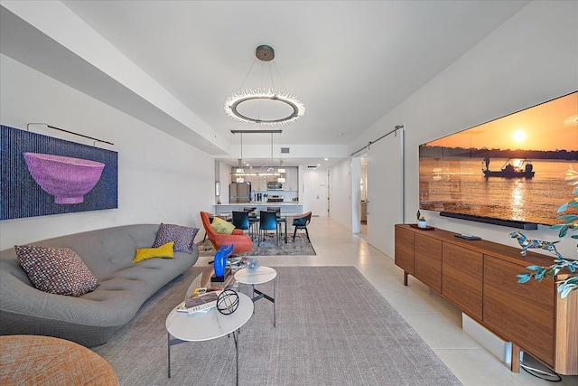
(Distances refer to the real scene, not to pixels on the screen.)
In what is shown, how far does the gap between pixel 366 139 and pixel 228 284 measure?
5090 millimetres

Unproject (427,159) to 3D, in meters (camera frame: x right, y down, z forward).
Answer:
(2.03, -0.49, 3.16)

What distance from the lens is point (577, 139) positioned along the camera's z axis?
5.05ft

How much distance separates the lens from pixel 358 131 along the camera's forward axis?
20.0ft

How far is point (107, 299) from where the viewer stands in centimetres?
196

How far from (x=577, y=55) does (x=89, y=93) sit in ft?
16.4

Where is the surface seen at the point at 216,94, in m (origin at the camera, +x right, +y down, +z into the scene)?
(-1.26, -1.70, 3.72)

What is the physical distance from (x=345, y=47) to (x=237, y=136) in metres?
4.55

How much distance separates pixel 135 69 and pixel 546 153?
4457 mm

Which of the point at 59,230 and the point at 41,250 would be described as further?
the point at 59,230

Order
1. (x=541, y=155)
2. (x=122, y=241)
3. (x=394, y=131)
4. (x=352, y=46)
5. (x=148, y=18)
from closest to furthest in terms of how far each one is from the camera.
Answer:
(x=541, y=155), (x=148, y=18), (x=352, y=46), (x=122, y=241), (x=394, y=131)

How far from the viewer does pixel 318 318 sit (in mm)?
2404

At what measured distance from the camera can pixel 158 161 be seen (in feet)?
14.6

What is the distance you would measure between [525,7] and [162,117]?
4744 mm

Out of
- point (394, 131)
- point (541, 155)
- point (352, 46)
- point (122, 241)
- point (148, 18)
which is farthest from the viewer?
point (394, 131)

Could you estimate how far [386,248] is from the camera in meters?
4.67

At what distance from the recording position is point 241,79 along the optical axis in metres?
3.19

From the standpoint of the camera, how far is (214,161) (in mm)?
7816

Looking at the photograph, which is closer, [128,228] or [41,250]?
[41,250]

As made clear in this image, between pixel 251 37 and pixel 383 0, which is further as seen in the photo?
pixel 251 37

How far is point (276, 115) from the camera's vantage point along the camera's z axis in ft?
15.3

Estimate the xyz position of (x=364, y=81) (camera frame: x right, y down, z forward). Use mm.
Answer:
(1163, -1713, 3318)

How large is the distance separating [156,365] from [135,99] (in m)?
3.20
